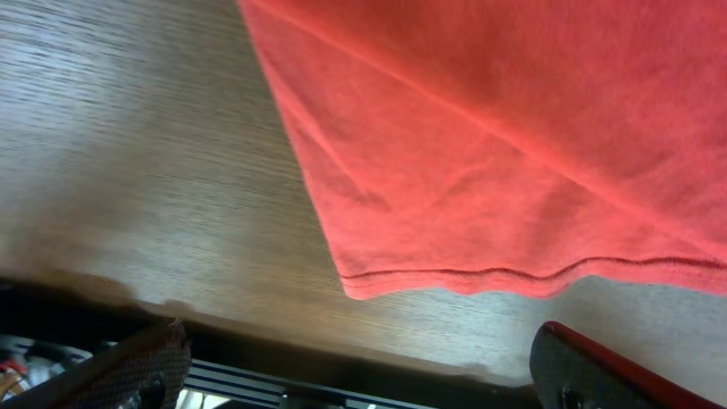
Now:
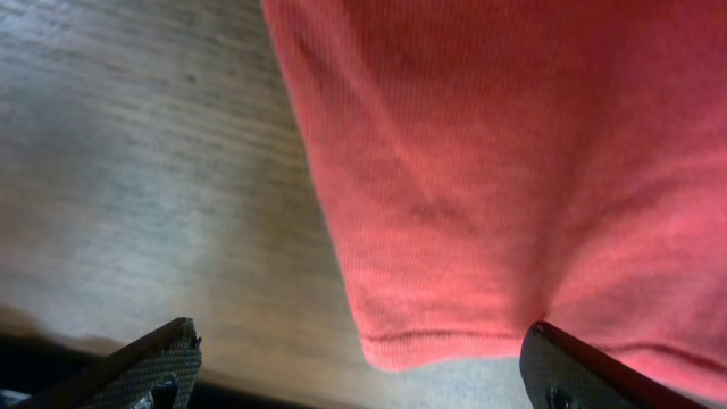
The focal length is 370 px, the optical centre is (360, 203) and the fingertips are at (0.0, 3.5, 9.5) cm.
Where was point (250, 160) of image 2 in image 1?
[277, 178]
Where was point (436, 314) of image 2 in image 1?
[382, 259]
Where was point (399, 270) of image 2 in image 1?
[356, 233]
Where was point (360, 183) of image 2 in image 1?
[329, 186]
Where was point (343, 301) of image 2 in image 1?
[330, 256]
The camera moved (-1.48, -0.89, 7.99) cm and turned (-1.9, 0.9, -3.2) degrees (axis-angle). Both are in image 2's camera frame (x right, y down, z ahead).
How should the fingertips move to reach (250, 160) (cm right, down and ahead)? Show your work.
In image 1: (277, 178)
Lens distortion: small, but the point shifts too little to triangulate reliably
Depth by eye ≈ 7.8 cm
Right of the camera = (x - centre x) * depth / focal length = (250 - 360) * 7.8 / 370 = -2.3 cm
Down from the camera = (y - centre y) * depth / focal length = (160 - 203) * 7.8 / 370 = -0.9 cm
From the fingertips = (right, down, depth) - fingertips = (-2.3, -0.9, 7.8) - (0.0, 3.5, 9.5) = (-2.3, -4.4, -1.7) cm
Between the fingers? no
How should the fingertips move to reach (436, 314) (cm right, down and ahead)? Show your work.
In image 1: (382, 259)
Lens distortion: small
Corrected for the turn = (382, 259) rotated by (1.9, -0.9, 3.2) degrees = (373, 247)
Parallax in y = 247 - 314 = -67 px
Pixels from centre = 247 - 203 = 44 px
Depth = (focal length * move down - pixels from centre * move ahead) / parallax = (370 * (-0.89) - 44 * 7.99) / (-67) = (-329.3 - 351.56) / (-67) = -680.86 / (-67) = 10.2 cm
Right of the camera = (x - centre x) * depth / focal length = (436 - 360) * 10.2 / 370 = 2.1 cm
Down from the camera = (y - centre y) * depth / focal length = (314 - 203) * 10.2 / 370 = 3.1 cm
From the fingertips = (right, down, depth) - fingertips = (2.1, 3.1, 10.2) - (0.0, 3.5, 9.5) = (2.1, -0.4, 0.7) cm
Between the fingers? maybe
